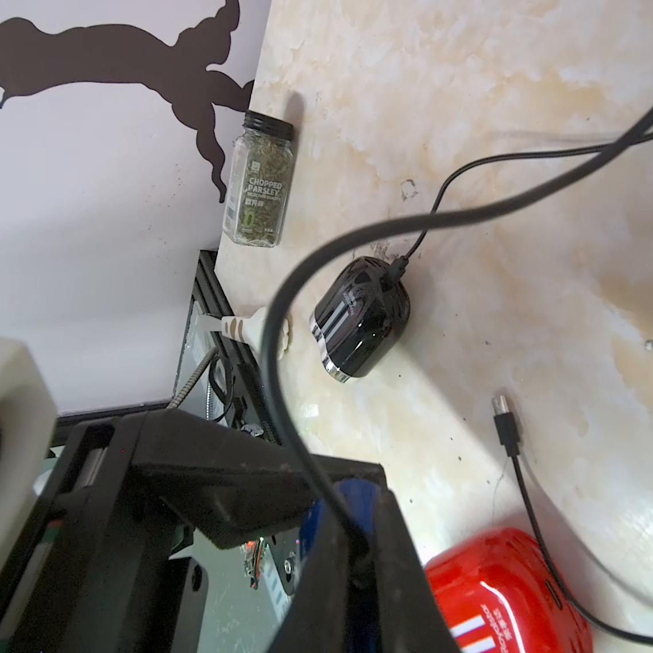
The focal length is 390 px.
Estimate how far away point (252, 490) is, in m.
0.126
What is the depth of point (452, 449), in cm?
20.5
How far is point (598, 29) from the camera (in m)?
0.154
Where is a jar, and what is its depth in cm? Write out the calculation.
Pixel: (263, 158)
Opposite edges: (230, 174), (289, 185)
Size in the image = √((289 - 230)² + (185 - 174)²) = 60 px
Physical size ≈ 5.2 cm
Depth = focal length × physical size / size in the image = 390 × 5.2 / 60 = 33.8 cm
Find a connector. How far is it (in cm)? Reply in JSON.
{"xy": [505, 419], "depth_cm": 17.7}
